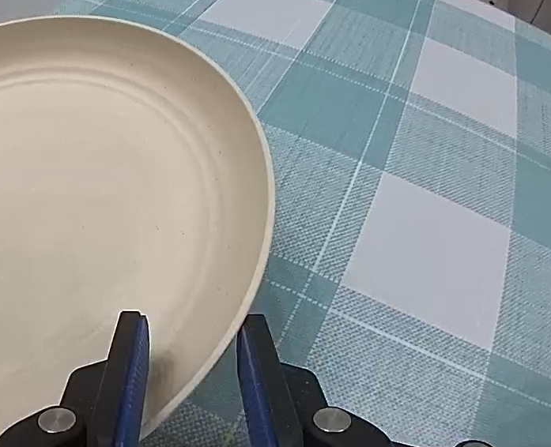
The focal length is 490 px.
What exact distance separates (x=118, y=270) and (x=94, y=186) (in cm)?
3.6

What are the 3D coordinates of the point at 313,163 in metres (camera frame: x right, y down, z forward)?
(0.020, -0.030, 0.245)

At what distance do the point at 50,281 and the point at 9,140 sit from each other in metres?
0.068

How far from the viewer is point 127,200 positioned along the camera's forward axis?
168mm

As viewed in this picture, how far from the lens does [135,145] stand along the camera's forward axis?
17.8 centimetres

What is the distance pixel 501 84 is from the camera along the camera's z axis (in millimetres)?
314

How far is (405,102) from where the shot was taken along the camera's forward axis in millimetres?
284

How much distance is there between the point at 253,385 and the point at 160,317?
60 mm

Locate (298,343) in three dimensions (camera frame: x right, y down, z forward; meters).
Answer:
(0.010, 0.047, 0.189)

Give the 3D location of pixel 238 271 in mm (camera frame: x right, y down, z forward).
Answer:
(-11, 14, 139)

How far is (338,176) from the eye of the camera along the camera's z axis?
0.793 feet

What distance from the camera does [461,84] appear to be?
0.305 metres

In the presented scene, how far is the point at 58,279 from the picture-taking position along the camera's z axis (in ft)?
0.499

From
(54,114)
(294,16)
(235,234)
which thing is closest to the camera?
(235,234)

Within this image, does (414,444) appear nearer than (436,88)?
Yes

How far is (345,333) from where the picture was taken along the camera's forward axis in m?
0.194

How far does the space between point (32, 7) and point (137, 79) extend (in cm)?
120.4

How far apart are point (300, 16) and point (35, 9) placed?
1087 mm

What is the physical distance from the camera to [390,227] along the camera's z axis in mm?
228

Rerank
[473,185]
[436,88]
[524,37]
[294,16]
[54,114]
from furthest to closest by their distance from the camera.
[524,37] > [294,16] > [436,88] > [473,185] > [54,114]

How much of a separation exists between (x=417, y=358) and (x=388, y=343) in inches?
0.55

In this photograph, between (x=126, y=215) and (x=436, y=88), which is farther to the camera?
(x=436, y=88)

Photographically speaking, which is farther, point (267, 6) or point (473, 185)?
point (267, 6)
